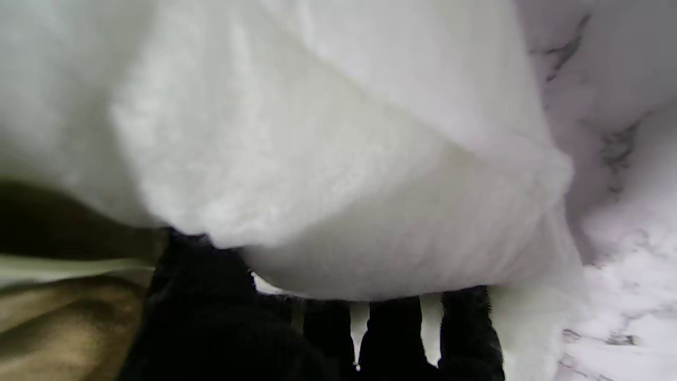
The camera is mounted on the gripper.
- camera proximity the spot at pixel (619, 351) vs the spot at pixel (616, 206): spot at pixel (616, 206)
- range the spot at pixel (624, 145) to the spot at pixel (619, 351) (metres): 0.120
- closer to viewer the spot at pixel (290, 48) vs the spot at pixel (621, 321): spot at pixel (290, 48)
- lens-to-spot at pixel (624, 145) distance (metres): 0.100
